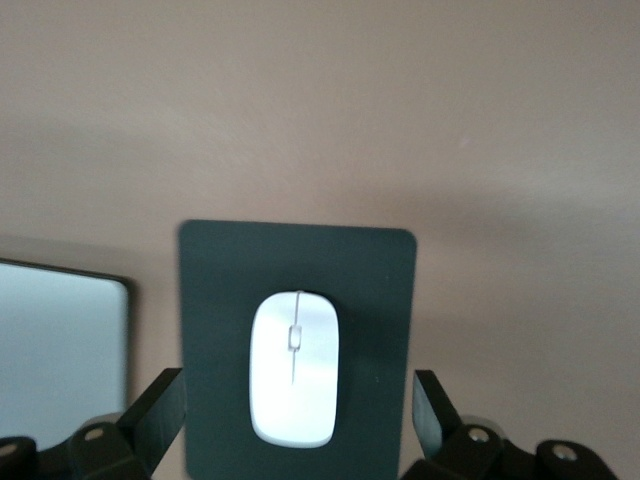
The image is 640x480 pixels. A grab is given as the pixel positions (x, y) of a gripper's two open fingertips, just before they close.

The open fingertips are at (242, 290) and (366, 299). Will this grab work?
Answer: No

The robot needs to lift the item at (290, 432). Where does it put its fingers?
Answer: [[240, 364], [353, 370]]

